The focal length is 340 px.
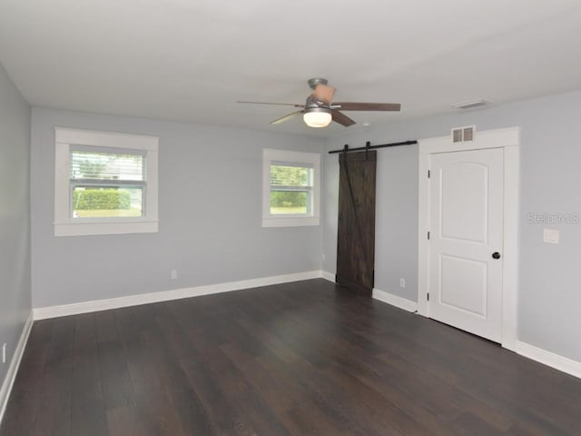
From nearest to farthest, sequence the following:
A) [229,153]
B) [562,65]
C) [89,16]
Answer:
[89,16], [562,65], [229,153]

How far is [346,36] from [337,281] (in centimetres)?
432

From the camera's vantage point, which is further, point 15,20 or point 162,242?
point 162,242

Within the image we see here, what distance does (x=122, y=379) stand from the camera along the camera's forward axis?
2.84 meters

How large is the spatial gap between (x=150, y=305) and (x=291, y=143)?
3273mm

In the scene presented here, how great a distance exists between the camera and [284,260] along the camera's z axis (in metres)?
5.82

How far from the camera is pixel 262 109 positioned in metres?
4.00

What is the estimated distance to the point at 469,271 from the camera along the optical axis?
3883 millimetres

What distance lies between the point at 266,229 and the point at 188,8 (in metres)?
3.99

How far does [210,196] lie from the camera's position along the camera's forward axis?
5098mm

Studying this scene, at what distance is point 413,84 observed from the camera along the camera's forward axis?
3025 millimetres

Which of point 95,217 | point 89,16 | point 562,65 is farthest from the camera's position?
point 95,217

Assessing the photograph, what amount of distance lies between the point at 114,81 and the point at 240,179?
8.17 feet

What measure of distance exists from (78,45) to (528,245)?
13.6 feet

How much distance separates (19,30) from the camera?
6.86 ft

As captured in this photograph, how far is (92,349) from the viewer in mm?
3367

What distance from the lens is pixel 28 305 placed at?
3820mm

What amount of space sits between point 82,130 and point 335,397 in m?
4.09

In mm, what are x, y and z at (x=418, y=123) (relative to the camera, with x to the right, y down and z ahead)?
(1641, -1212, 4406)

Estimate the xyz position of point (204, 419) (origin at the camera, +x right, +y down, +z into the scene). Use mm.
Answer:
(-584, 1368, 2348)

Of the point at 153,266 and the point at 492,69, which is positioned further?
the point at 153,266

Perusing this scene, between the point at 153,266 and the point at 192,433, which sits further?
the point at 153,266

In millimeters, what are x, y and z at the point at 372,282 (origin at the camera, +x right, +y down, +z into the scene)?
(1224, 954, 5141)
